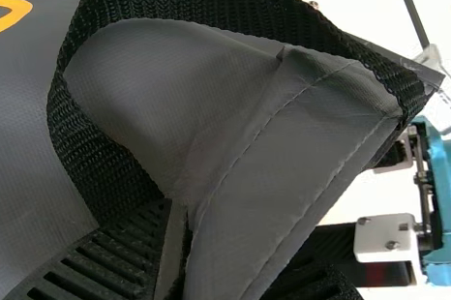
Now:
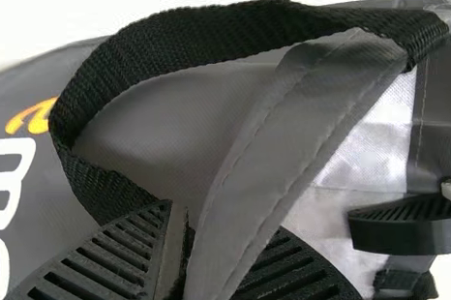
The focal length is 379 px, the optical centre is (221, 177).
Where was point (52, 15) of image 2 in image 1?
out of view
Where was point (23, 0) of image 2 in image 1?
out of view
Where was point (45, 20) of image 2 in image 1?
out of view
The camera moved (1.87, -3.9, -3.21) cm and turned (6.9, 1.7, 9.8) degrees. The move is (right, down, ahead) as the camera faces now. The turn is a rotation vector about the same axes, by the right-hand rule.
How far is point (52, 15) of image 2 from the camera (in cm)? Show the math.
In image 1: out of view, so can't triangulate
Depth ≈ 32.7 cm
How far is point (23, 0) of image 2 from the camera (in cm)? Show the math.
In image 1: out of view, so can't triangulate
Depth ≈ 30.3 cm
